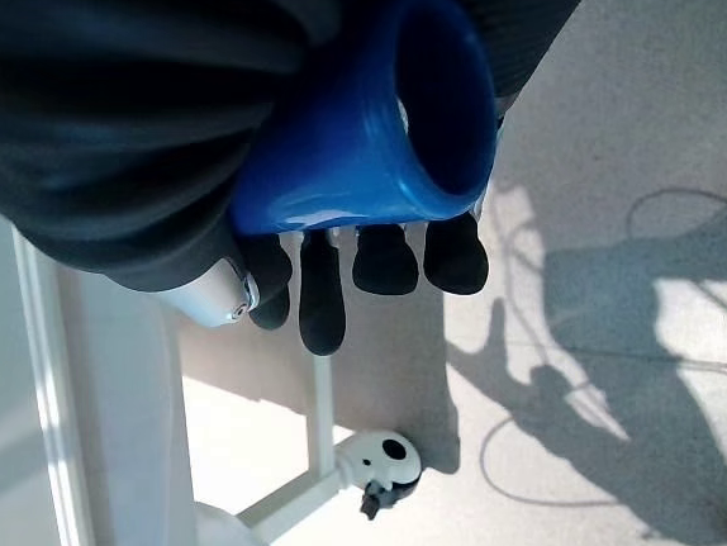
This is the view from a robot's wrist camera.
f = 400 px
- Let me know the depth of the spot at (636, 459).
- around 50.5 cm
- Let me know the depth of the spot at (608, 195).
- around 50.8 cm
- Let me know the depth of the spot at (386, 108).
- around 6.2 cm
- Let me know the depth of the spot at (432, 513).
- around 65.3 cm
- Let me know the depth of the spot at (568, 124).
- around 53.0 cm
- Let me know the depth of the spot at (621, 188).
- around 50.1 cm
